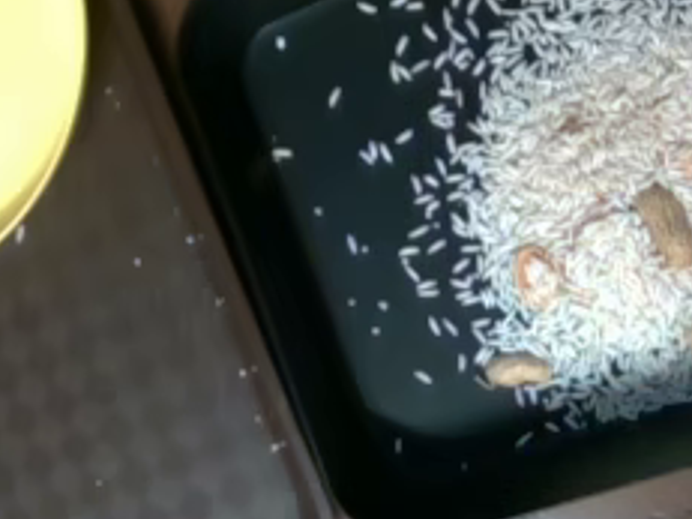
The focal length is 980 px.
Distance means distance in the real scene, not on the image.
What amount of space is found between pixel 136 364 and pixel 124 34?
0.119 m

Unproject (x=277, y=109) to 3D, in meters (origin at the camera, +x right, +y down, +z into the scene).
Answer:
(-0.024, -0.052, 0.337)

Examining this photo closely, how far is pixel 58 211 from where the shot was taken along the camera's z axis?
1.168ft

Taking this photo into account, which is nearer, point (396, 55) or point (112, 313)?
point (396, 55)

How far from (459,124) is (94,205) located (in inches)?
5.32

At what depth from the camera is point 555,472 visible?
31.9 centimetres

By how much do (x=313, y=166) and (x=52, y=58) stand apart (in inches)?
4.13

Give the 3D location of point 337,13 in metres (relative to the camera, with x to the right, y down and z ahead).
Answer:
(-0.003, -0.084, 0.331)

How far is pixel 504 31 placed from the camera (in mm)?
320

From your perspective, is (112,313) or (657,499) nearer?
(657,499)

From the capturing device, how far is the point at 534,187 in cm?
32.0

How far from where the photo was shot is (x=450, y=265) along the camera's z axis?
1.074 ft

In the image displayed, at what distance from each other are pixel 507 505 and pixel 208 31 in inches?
7.34

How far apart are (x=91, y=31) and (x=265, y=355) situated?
133mm

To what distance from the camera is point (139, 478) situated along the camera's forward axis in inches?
13.95

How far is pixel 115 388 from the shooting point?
1.163ft

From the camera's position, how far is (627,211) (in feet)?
1.030

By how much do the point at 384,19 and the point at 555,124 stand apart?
67mm

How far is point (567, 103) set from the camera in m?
0.317

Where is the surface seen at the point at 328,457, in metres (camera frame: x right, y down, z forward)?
(-0.006, 0.066, 0.326)
